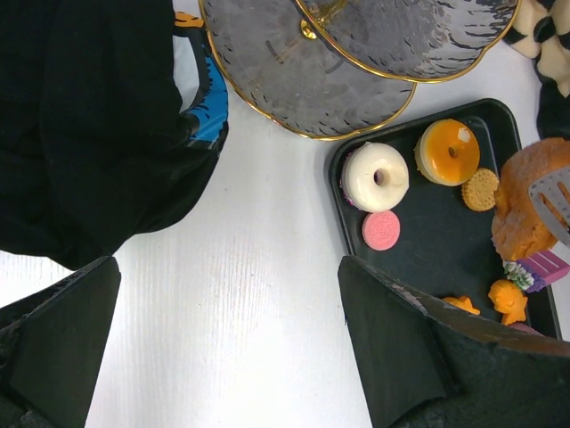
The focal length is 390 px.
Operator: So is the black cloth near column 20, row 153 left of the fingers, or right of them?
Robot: left
